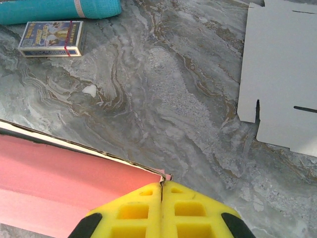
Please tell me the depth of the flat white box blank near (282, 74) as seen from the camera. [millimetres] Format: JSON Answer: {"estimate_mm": 283}
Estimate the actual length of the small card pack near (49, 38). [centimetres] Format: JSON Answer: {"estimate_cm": 9.1}
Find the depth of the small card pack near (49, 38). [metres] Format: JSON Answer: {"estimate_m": 0.292}
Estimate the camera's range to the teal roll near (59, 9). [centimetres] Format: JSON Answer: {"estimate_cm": 30.8}
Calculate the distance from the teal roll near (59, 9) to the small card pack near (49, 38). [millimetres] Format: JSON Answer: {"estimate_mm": 57}
